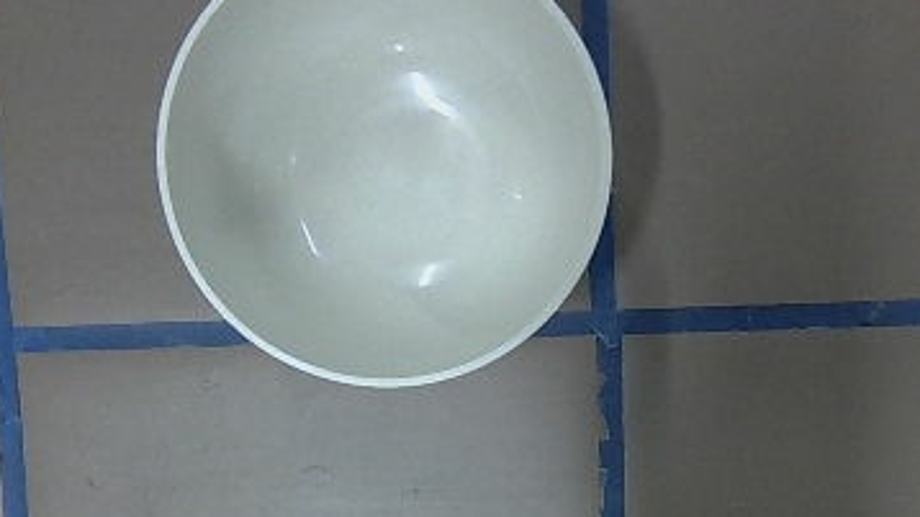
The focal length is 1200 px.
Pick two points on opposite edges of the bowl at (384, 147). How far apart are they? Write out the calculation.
True size ~ 15.5 cm
Edge pixels: (158, 154), (610, 154)
Apparent size = 610 - 158 = 452 px
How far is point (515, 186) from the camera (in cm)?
46.1
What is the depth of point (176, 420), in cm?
48.5
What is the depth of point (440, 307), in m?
0.47
